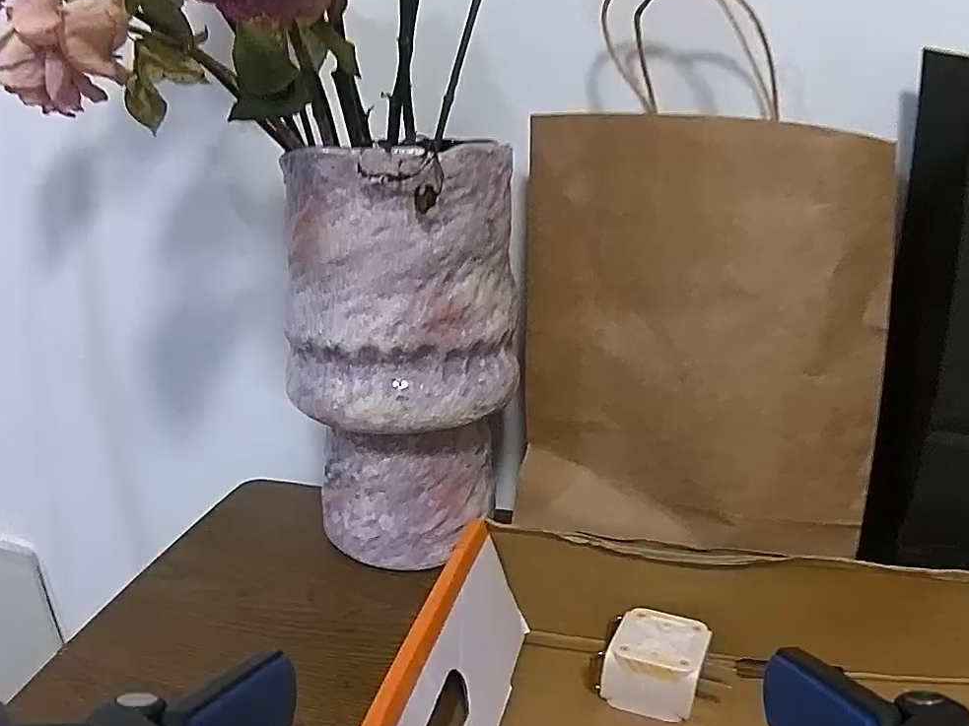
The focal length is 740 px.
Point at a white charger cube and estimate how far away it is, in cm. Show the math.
Position in the image: (653, 658)
Endpoints: (606, 651), (699, 676)
Span in the image = √((699 - 606)² + (676 - 651)²) = 96 px
Actual span ≈ 4.3 cm
Distance from the camera = focal length × actual span / span in the image = 740 × 4.3 / 96 = 33.1 cm
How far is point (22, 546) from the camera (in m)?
0.68
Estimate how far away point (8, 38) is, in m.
0.22
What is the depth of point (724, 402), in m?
0.38
